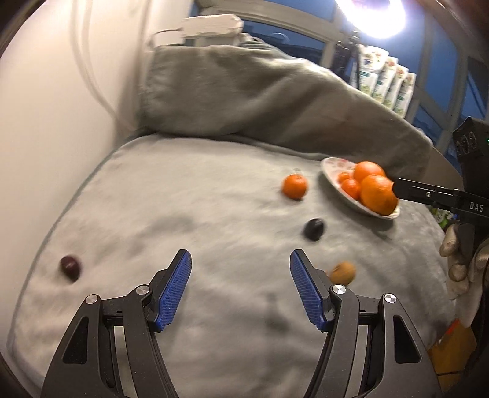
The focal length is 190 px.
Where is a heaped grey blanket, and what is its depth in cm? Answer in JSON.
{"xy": [260, 92], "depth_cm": 30.1}
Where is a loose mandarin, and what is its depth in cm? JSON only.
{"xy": [295, 187], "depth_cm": 24.6}
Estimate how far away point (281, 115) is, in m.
0.338
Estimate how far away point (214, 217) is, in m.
0.204
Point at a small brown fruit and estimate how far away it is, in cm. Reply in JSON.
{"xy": [342, 272], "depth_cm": 15.0}
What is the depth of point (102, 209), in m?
0.174
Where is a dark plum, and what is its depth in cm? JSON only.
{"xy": [314, 229], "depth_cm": 19.7}
